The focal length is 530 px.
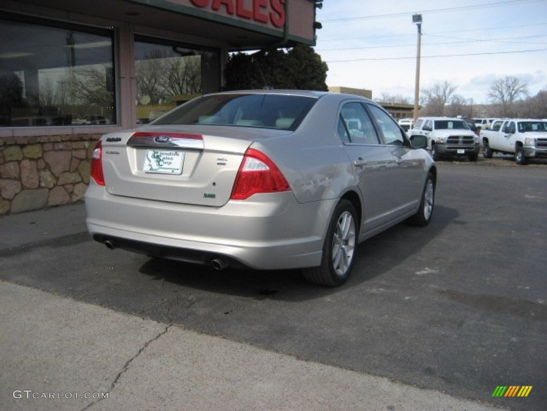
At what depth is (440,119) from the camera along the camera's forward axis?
22281mm

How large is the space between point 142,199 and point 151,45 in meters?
7.02

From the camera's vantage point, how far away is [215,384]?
3.05 metres

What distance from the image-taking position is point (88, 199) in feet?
14.9

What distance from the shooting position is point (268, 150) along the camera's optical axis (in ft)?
12.7

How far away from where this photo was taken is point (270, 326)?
3.83 m

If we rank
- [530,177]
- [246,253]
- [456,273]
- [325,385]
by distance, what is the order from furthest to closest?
[530,177]
[456,273]
[246,253]
[325,385]

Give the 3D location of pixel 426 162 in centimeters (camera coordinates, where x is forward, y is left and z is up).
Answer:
(714, -206, 57)

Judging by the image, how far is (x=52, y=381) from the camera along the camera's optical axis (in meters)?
3.07

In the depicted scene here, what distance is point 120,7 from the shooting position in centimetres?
798

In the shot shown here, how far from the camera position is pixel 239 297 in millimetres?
4383

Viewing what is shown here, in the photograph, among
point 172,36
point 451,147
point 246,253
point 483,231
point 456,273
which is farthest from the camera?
point 451,147

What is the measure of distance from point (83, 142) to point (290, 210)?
18.5 feet

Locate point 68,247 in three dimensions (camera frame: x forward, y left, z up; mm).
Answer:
(5863, 2265, -462)

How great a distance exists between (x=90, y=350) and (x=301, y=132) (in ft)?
7.48

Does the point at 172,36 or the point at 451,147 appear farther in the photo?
the point at 451,147

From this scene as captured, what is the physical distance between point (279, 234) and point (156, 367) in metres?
1.29

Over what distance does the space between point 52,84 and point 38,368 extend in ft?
20.9

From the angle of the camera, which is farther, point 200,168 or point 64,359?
point 200,168

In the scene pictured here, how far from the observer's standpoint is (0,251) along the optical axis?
5.62 m

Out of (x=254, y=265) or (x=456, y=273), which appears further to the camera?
(x=456, y=273)

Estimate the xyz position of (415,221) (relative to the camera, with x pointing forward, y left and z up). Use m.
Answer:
(7.28, -1.94, -0.22)

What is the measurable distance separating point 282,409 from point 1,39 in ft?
23.4
